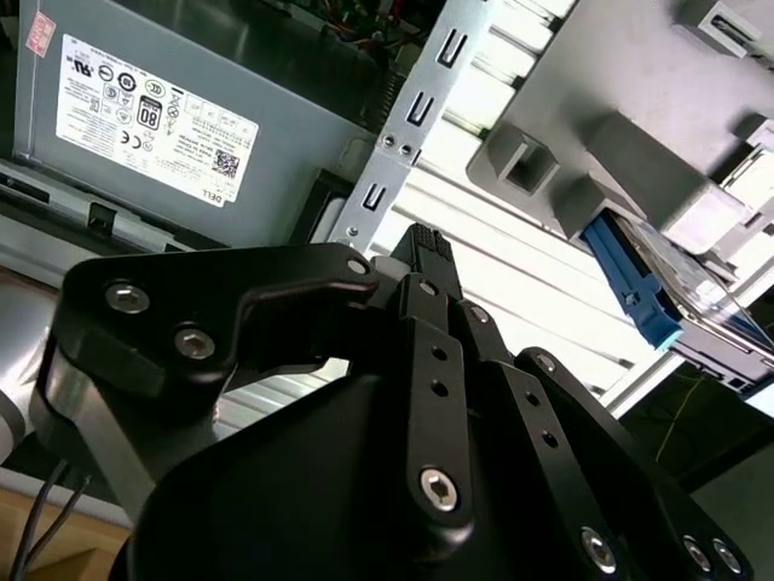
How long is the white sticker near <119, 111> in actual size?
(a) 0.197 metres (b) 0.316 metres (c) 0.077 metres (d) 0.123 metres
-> (c) 0.077 metres
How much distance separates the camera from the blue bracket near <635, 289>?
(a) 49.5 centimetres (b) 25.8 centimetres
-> (b) 25.8 centimetres
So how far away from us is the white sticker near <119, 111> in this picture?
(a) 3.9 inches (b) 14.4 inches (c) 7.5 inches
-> (c) 7.5 inches
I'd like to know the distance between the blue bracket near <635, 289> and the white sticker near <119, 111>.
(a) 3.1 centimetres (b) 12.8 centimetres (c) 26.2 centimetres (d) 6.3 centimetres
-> (c) 26.2 centimetres
